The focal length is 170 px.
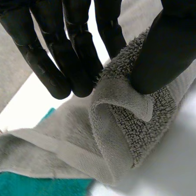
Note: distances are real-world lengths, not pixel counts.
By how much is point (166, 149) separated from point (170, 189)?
0.103ft

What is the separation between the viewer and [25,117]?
40.2 cm

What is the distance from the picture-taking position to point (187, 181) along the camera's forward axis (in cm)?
12.9

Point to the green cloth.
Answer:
(18, 187)

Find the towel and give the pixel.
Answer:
[136,128]

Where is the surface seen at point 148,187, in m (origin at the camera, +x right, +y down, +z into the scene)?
(0.042, 0.075, 0.141)

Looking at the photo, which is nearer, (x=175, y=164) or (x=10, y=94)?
(x=175, y=164)

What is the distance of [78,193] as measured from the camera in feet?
0.537

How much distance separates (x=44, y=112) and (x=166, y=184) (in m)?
0.273

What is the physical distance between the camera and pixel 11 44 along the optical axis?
21.61 inches

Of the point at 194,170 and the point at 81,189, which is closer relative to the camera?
the point at 194,170

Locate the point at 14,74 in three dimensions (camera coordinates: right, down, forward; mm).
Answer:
(-277, -78, 576)

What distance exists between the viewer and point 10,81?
57.3cm

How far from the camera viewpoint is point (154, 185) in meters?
0.140

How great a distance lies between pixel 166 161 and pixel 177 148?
0.050 feet

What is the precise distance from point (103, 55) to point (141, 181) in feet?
0.802

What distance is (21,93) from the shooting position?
1.814 feet

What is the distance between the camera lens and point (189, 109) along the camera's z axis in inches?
6.22

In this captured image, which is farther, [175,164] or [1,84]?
[1,84]
